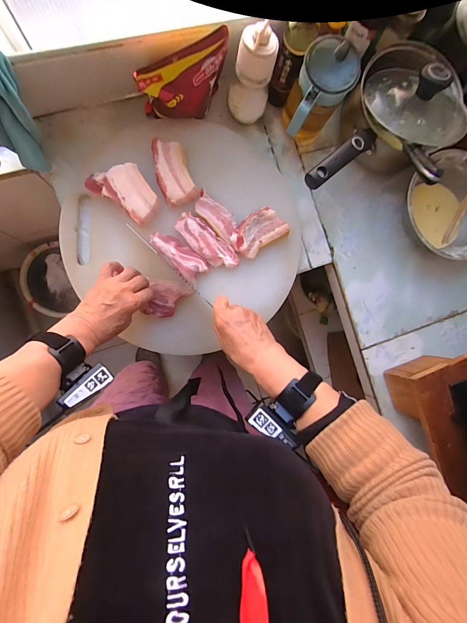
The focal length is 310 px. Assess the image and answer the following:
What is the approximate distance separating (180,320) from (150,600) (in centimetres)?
40.3

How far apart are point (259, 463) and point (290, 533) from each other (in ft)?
0.19

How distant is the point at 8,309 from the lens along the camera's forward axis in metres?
1.11

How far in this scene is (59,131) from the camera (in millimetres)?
532

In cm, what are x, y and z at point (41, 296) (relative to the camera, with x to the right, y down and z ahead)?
(-63.0, -5.1, 100.4)

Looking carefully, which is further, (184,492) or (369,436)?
(369,436)

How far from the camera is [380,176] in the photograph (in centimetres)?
63.5

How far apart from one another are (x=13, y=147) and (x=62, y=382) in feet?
1.26

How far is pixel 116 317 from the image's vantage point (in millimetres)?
435

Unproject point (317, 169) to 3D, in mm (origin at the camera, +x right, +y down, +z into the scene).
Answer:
(129, -217, 467)

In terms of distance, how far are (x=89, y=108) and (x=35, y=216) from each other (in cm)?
55.6

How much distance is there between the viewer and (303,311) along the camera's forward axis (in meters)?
0.91

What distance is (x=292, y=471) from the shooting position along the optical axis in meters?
0.26

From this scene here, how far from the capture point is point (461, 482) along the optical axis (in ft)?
1.78

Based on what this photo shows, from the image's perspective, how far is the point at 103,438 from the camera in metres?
0.25

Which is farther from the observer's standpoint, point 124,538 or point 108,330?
point 108,330

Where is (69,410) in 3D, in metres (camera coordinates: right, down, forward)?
(-0.203, 0.122, 0.378)

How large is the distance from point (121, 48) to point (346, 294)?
543 mm

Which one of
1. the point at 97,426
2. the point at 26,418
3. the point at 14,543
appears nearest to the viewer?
the point at 14,543

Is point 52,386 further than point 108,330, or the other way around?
point 108,330

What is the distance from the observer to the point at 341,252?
61.9 cm

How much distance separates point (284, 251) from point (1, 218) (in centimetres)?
85.9

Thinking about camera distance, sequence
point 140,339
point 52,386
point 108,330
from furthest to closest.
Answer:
point 140,339 > point 108,330 > point 52,386
